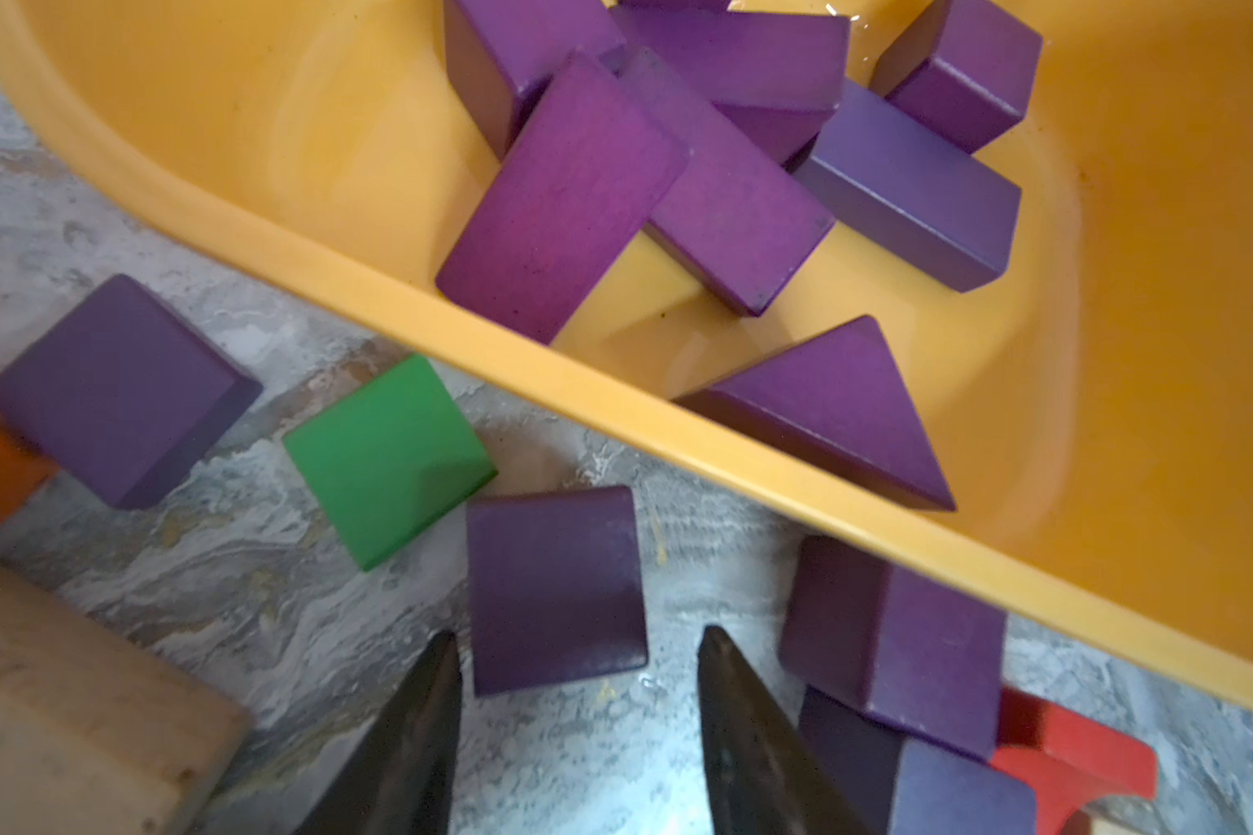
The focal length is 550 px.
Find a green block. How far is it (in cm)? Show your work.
Pixel: (389, 460)
Edge pixels: (349, 395), (432, 523)
Size in pixels = √((432 − 349)² + (523 − 395)²) = 153 px
True size ≈ 2.8 cm
Depth = focal length × true size / size in pixels = 550 × 2.8 / 153 = 10.1 cm
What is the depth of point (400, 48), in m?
0.14
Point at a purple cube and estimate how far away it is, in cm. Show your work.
Pixel: (554, 583)
Edge pixels: (469, 598), (641, 582)
Size in pixels = √((641 − 469)² + (598 − 582)²) = 173 px
True size ≈ 3.0 cm
Depth = focal length × true size / size in pixels = 550 × 3.0 / 173 = 9.5 cm
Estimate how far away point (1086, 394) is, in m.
0.15
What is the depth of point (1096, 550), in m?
0.13
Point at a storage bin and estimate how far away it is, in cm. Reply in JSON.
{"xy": [568, 370], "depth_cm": 6.4}
